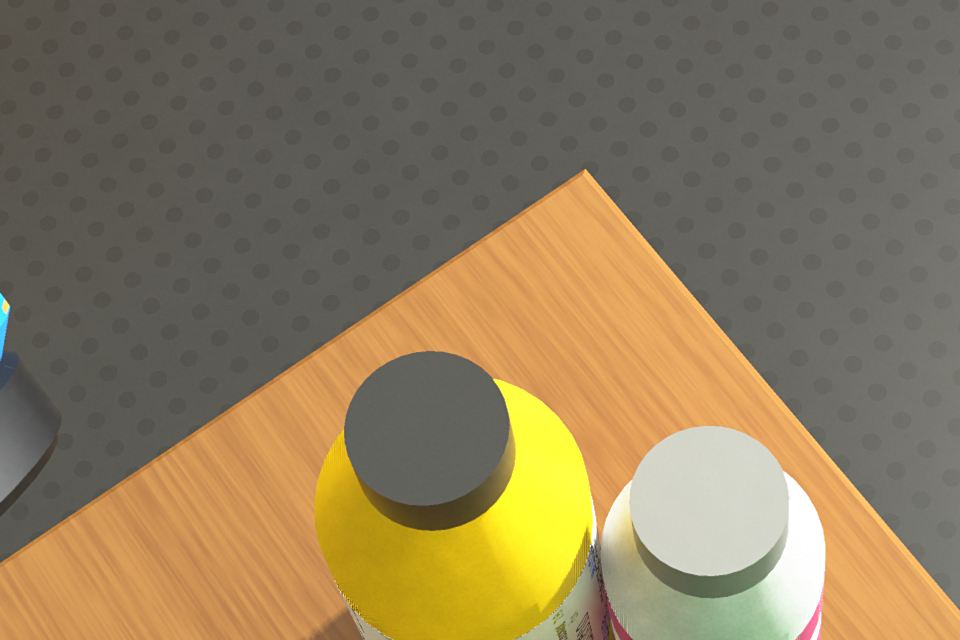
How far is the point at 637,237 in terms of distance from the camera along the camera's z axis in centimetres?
58.3

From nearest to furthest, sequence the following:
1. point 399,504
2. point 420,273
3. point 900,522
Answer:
point 399,504 → point 900,522 → point 420,273

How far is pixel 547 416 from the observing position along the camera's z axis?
468mm

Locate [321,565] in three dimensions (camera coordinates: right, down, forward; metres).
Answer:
(-0.036, 0.056, 0.555)

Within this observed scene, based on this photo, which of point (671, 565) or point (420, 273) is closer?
point (671, 565)

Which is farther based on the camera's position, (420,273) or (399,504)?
(420,273)

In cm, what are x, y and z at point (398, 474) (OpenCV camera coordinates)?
(-1.4, 2.7, 43.0)

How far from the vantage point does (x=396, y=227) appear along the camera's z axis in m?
1.400

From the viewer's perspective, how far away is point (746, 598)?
0.460 m

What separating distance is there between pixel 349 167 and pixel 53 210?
177mm

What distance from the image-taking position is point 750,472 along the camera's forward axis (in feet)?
1.491

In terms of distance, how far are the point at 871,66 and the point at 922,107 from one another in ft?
0.131

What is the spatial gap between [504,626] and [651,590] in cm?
3.0

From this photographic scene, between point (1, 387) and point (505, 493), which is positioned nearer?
point (1, 387)

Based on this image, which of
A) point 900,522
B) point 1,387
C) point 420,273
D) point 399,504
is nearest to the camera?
point 1,387

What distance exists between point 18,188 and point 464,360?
40.93 inches

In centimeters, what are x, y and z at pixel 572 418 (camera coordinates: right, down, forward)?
(2.2, 2.3, 56.4)

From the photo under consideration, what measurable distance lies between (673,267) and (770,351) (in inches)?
2.97

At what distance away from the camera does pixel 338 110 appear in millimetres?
1438

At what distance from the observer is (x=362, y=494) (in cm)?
44.8

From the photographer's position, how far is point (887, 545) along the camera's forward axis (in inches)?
21.37

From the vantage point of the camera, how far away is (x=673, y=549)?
450 millimetres

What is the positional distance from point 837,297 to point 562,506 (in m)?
0.915
